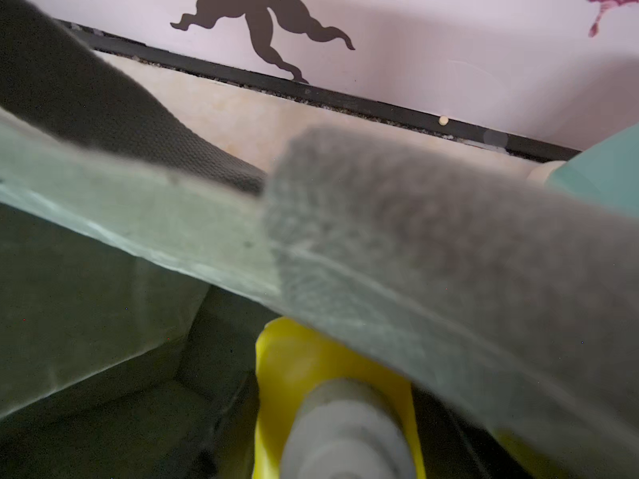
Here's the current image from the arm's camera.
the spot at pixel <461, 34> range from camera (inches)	10.4
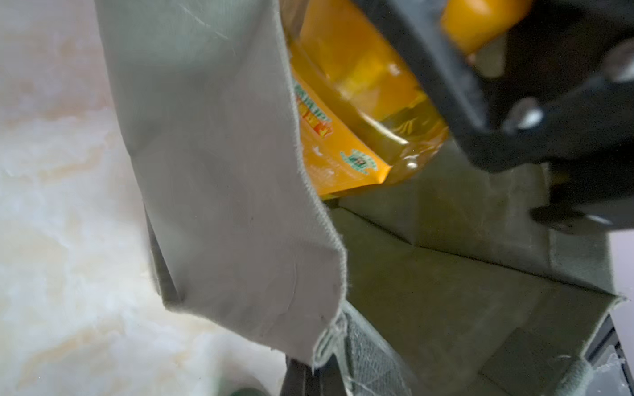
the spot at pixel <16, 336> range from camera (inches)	9.2
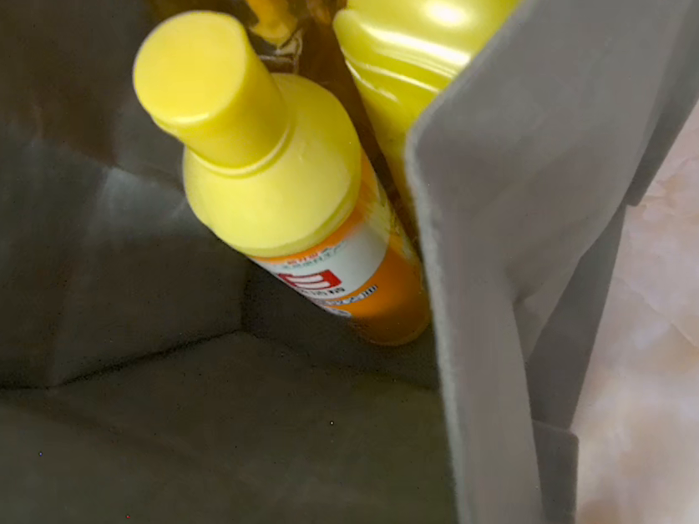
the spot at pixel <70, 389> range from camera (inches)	10.0
